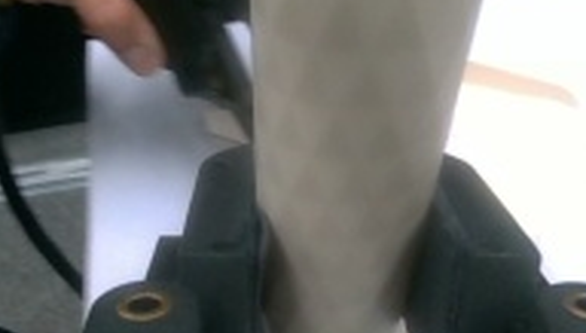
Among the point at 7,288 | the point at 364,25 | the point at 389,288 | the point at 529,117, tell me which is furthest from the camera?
the point at 7,288

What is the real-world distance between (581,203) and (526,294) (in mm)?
260

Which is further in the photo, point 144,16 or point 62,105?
point 62,105

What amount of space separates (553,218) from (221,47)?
170mm

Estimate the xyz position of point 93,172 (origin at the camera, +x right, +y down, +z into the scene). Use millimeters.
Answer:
(-107, 3, 352)

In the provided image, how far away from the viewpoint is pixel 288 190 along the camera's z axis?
0.08 meters

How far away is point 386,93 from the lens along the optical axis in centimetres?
7.0

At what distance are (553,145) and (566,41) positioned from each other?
0.10 meters

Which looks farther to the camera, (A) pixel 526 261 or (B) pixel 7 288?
(B) pixel 7 288

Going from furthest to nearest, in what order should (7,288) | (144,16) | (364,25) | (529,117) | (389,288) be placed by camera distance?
1. (7,288)
2. (529,117)
3. (144,16)
4. (389,288)
5. (364,25)

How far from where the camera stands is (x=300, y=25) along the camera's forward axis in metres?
0.07

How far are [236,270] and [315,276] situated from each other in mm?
15

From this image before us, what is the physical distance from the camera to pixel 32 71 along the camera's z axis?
1353 millimetres

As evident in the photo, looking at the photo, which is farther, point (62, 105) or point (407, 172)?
point (62, 105)

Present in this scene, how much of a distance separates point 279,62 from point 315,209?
0.063 feet

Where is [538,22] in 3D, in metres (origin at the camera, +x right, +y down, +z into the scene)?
(0.158, -0.092, 0.432)

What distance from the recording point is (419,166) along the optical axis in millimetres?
79

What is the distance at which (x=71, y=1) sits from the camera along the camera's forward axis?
0.29 meters

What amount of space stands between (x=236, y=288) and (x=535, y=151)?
0.30m

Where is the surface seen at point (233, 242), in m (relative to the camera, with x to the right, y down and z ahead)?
(-0.007, 0.009, 0.078)

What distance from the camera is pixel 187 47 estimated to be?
283 millimetres

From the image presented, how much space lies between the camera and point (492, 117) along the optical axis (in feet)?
1.19

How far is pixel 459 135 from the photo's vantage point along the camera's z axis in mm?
353
